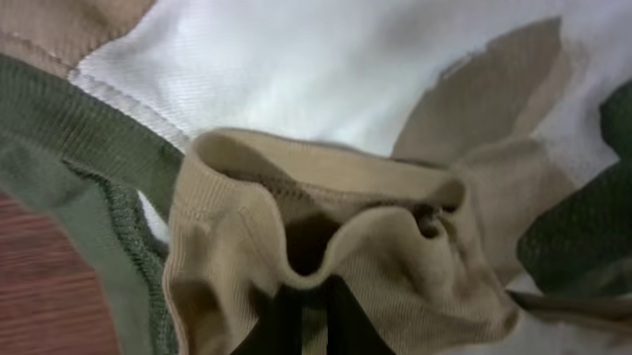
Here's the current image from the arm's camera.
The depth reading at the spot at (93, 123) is 81mm.
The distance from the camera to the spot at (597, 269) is 103mm.
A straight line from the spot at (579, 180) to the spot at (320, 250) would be 80mm long.
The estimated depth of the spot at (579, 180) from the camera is 94mm.
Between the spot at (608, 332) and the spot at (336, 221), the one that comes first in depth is the spot at (336, 221).
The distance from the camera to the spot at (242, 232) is 92mm.
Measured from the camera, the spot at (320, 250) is 97mm away.
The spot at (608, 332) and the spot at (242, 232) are 136mm apart.
